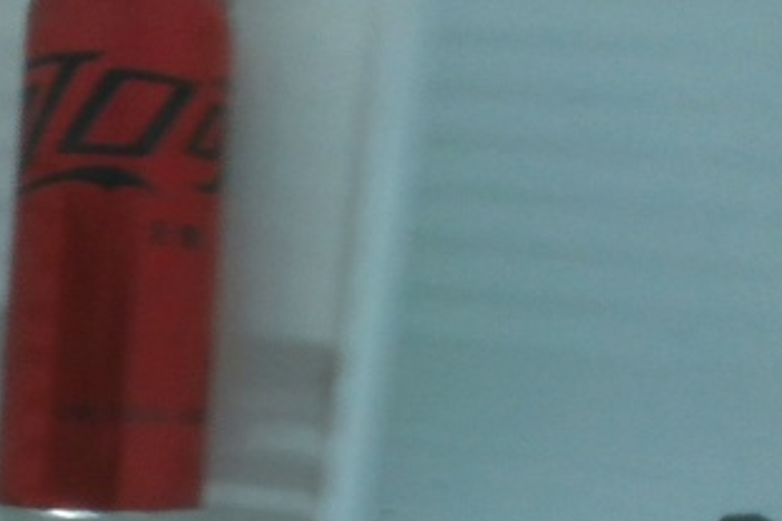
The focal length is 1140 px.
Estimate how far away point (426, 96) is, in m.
0.348
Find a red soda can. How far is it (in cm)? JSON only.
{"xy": [114, 250], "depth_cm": 28.2}
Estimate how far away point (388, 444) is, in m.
0.338
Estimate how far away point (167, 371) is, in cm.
28.8
